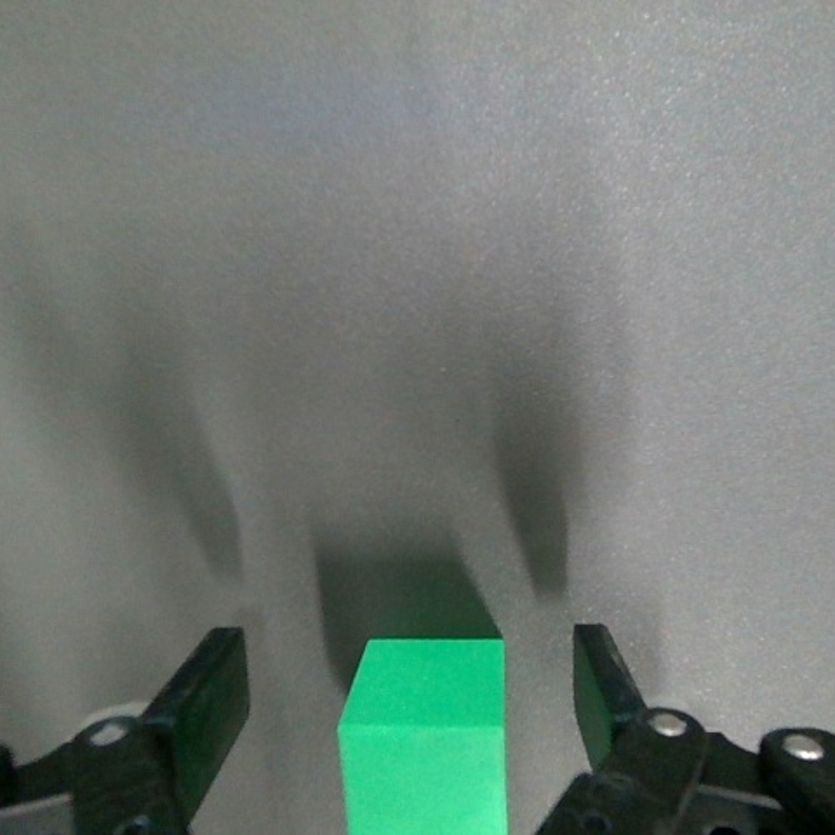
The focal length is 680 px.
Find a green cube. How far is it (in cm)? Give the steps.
Pixel: (423, 740)
Endpoints: (338, 735), (505, 735)
Size in the image = 505 - 338 = 167 px
Real size ≈ 3.4 cm
Depth = focal length * real size / size in the image = 680 * 3.4 / 167 = 13.8 cm
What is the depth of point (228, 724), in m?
0.14
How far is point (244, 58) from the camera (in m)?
0.14
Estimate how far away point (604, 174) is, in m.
0.14
